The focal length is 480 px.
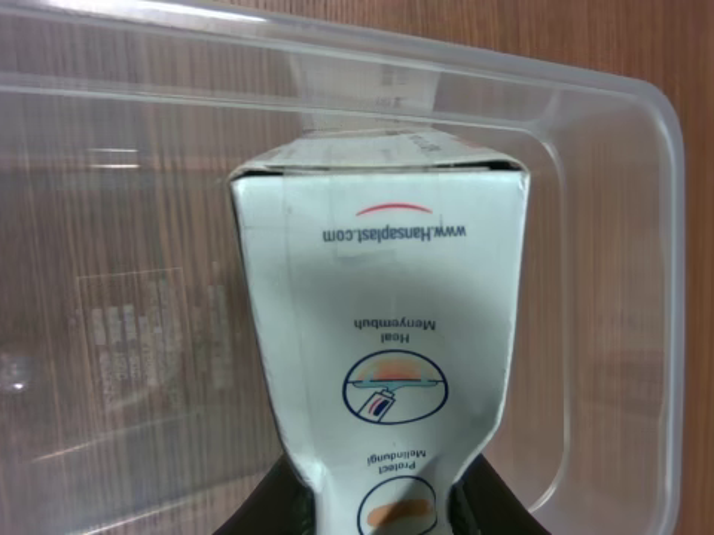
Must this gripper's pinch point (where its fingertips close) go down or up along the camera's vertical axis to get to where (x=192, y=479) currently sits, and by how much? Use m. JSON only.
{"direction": "down", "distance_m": 0.038}

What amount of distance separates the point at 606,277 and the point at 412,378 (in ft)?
0.82

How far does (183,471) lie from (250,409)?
0.03 metres

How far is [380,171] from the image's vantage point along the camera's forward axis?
6.1 centimetres

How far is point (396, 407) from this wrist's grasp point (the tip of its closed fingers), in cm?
2.8

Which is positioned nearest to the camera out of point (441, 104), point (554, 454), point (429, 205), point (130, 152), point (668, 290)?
point (429, 205)

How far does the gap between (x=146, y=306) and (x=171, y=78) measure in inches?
2.89

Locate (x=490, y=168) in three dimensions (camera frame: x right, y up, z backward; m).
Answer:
(0.017, 0.013, -0.060)

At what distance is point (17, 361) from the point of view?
0.14 m

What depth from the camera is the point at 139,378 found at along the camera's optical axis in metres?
0.16

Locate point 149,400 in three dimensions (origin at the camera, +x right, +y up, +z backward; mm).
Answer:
(-67, -43, -161)

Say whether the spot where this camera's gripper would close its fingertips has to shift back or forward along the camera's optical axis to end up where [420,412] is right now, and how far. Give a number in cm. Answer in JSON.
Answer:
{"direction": "back", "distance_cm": 2.4}

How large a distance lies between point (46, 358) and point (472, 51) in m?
0.20

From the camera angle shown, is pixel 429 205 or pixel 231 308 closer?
pixel 429 205

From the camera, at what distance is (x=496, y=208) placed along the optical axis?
0.06 m

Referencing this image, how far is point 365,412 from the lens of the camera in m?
0.07

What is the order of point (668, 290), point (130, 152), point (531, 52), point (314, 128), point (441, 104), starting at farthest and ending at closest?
point (668, 290) → point (531, 52) → point (441, 104) → point (314, 128) → point (130, 152)

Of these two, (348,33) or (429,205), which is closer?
(429,205)

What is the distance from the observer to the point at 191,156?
161mm

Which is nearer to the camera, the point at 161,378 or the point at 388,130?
the point at 161,378

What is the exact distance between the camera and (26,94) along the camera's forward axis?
0.14 meters

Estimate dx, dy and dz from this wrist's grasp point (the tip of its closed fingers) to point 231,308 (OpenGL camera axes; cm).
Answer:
(-5.0, 2.0, -7.6)

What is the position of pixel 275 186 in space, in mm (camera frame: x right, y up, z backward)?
(-10, 10, -60)

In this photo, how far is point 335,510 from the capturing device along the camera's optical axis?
0.244 feet

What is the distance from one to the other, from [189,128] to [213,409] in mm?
95

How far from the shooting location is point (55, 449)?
149 mm
